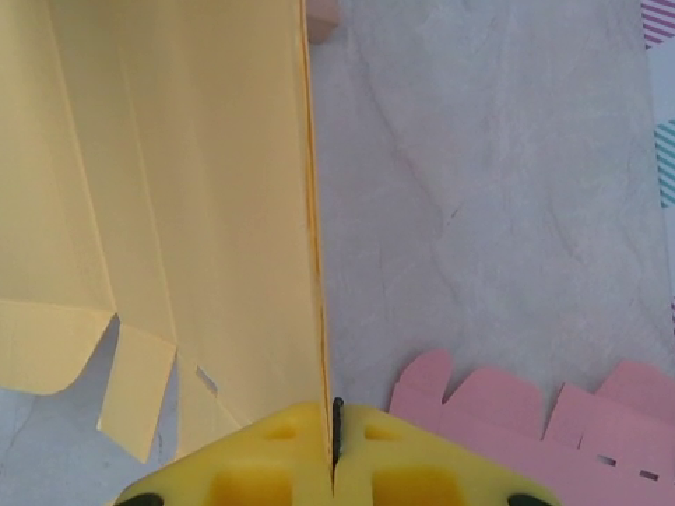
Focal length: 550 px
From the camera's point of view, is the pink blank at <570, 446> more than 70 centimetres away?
No.
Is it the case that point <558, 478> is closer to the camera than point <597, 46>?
Yes.
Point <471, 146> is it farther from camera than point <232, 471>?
Yes.
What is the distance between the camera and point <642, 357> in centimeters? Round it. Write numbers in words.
Fifty centimetres.
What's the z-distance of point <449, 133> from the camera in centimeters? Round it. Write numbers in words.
Forty-four centimetres.
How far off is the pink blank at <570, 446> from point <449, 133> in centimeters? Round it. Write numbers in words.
Twenty-seven centimetres.
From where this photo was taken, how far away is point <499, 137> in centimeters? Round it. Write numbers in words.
Forty-six centimetres.
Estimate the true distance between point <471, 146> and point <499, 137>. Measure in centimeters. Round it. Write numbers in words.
Three centimetres.
